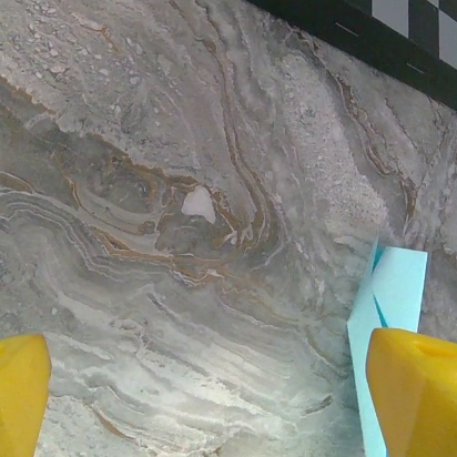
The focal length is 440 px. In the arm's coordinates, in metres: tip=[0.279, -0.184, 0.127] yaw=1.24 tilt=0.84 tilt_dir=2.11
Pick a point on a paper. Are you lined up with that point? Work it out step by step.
Paper: at (388, 307)
Spot straight below the gripper: (50, 308)
Offset right in the image ≈ 0.206 m
Offset up in the image ≈ -0.010 m
Image right, in the arm's axes = (cos(yaw), sin(yaw)) = (cos(1.24), sin(1.24)) = (0.325, 0.946)
Image up, in the arm's axes = (-sin(yaw), cos(yaw)) = (-0.946, 0.325)
Move = offset right × image right + offset up × image up = 0.206 × (0.325, 0.946) + (-0.010) × (-0.946, 0.325) = (0.076, 0.192) m
Goal = tip + move = (0.279, -0.184) + (0.076, 0.192) = (0.355, 0.008) m
Distance to move = √(0.076² + 0.192²) = 0.206 m
Lined up (within 0.02 m)? 0.206 ≥ 0.02, so no
